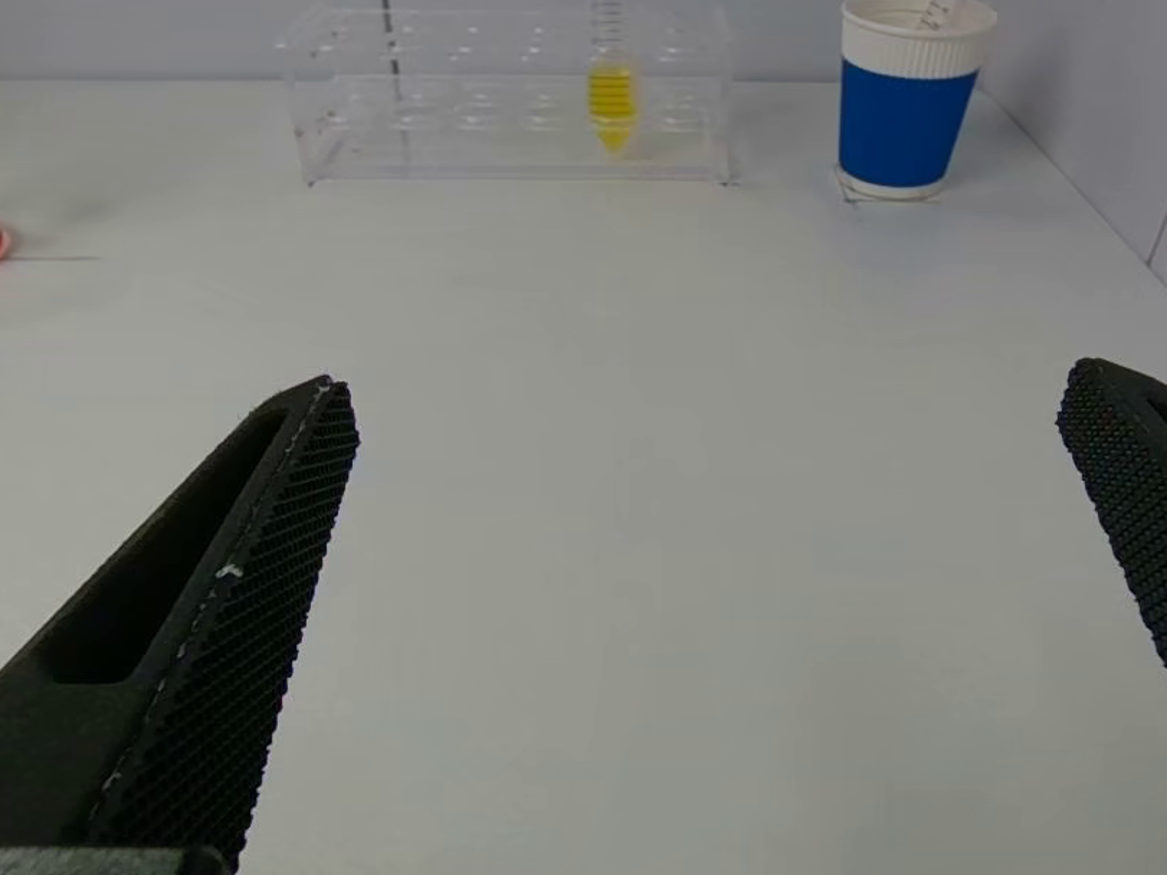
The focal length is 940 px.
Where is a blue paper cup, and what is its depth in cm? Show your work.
Pixel: (907, 66)
Edge pixels: (840, 93), (968, 96)
Apparent size = √((968 - 840)² + (96 - 93)²) = 128 px
Real size ≈ 6.3 cm
Depth = focal length × real size / apparent size = 940 × 6.3 / 128 = 46.3 cm
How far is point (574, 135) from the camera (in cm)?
52.1
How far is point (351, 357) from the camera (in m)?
0.382
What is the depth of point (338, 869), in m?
0.218
